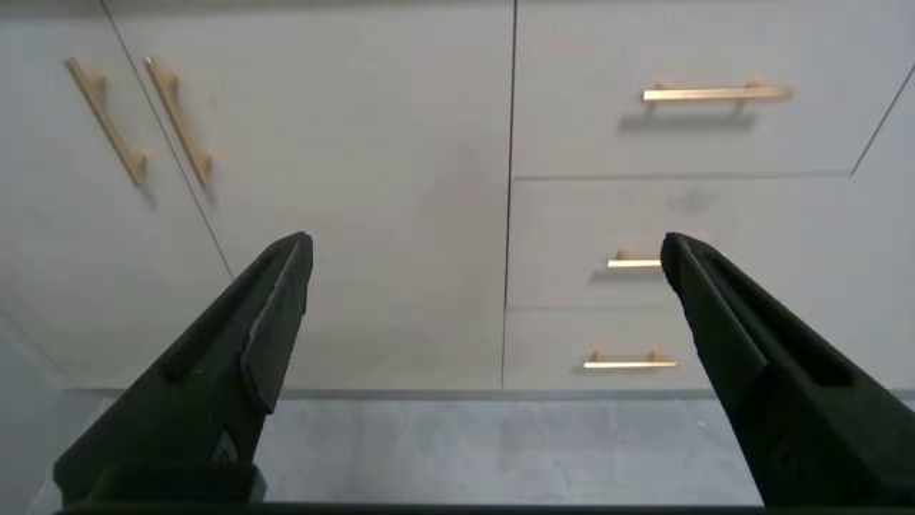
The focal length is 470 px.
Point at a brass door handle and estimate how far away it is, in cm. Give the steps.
Pixel: (163, 77)
Opposite edges: (158, 66), (209, 176)
Size in pixels = √((209 - 158)² + (176 - 66)²) = 121 px
Real size ≈ 12.4 cm
Distance from the camera = focal length · real size / size in pixels = 470 · 12.4 / 121 = 48.2 cm
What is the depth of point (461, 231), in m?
0.580
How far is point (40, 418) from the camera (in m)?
0.812
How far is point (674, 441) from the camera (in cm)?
80.8
